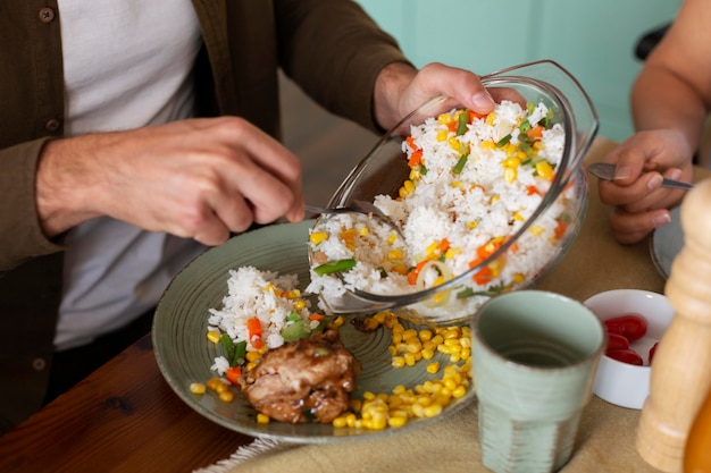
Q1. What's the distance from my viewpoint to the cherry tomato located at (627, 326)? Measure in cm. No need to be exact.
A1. 90 centimetres

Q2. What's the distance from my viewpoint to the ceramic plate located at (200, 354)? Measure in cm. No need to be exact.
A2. 93 centimetres

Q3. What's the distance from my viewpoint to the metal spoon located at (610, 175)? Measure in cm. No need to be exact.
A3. 106 centimetres

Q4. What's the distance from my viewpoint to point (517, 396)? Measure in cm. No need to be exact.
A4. 77 centimetres

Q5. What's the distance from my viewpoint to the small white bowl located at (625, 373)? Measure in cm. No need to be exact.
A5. 86 centimetres

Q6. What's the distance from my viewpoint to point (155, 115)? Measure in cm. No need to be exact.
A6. 118 centimetres

